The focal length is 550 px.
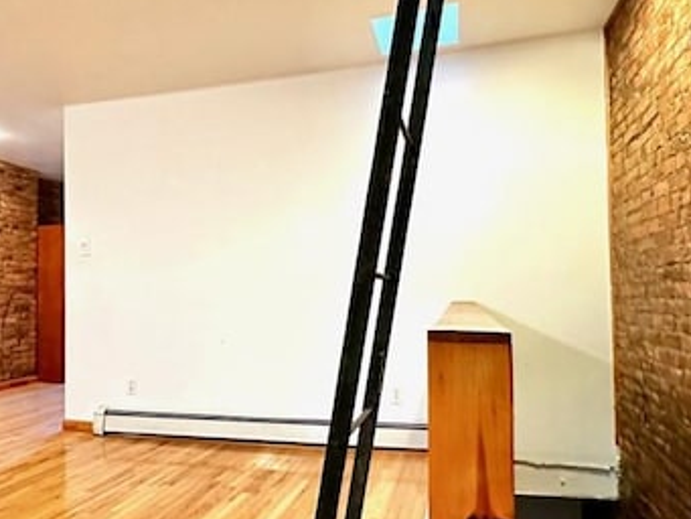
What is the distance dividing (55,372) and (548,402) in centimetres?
590

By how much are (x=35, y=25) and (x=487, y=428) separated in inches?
129

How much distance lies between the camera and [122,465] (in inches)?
130

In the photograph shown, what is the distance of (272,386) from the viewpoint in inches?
151

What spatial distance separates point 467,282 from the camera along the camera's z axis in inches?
141

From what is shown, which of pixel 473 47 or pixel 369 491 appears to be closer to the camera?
pixel 369 491

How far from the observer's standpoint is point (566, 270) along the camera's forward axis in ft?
11.3

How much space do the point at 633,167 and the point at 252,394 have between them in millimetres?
2742

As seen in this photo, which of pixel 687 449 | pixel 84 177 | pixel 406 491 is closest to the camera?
pixel 687 449

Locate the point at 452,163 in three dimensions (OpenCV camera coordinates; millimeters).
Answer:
(682, -614, 3648)

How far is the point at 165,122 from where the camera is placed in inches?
165

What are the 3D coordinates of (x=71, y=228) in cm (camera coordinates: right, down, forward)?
(-220, -24, 431)

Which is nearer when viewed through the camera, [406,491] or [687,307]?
[687,307]

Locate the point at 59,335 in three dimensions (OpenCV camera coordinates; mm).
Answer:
(-3620, 971, 6714)

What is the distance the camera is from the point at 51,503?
264cm

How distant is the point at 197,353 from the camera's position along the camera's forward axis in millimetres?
3994

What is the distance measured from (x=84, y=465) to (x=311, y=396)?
1.50m

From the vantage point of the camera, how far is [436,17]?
142 cm

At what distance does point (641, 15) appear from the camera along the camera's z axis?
9.12ft

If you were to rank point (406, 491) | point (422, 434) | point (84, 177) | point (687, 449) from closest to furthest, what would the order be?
point (687, 449) < point (406, 491) < point (422, 434) < point (84, 177)

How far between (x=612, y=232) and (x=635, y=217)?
423mm

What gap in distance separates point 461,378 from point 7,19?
10.6 feet

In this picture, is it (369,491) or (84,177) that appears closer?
(369,491)
